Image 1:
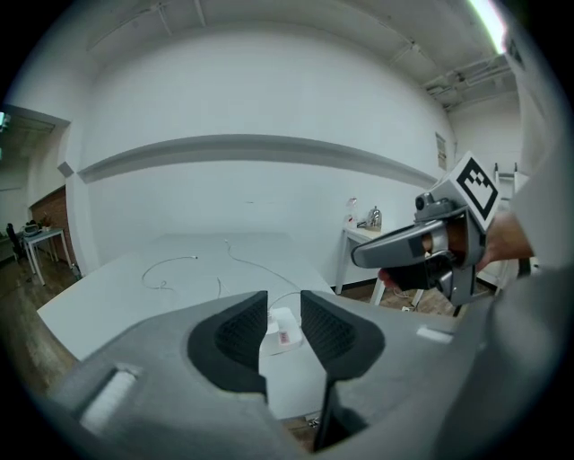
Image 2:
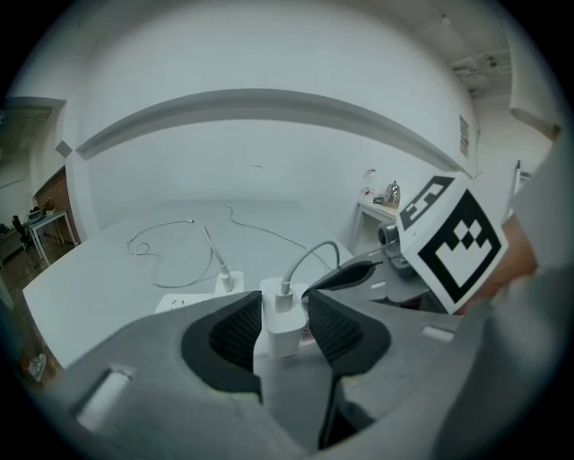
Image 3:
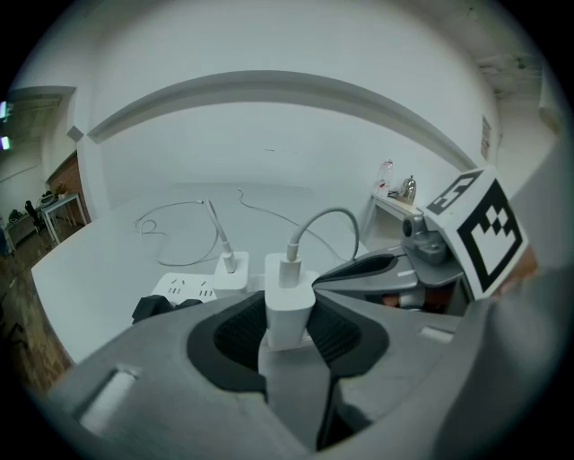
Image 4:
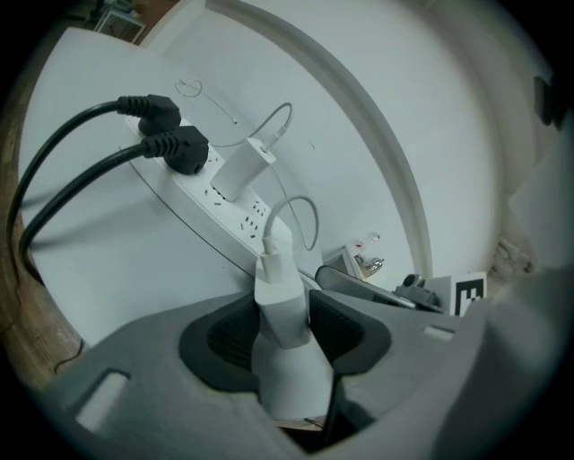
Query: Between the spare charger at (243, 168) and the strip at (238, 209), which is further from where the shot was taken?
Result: strip
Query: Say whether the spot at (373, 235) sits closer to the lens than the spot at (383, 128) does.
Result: No
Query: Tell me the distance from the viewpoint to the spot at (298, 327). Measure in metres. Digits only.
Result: 0.088
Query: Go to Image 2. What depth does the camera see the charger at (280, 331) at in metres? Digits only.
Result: 0.091
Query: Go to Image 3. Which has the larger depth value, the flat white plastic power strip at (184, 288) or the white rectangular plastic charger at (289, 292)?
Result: flat white plastic power strip
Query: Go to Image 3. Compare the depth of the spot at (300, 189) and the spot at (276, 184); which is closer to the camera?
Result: spot at (300, 189)
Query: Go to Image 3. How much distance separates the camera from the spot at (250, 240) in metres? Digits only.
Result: 0.307
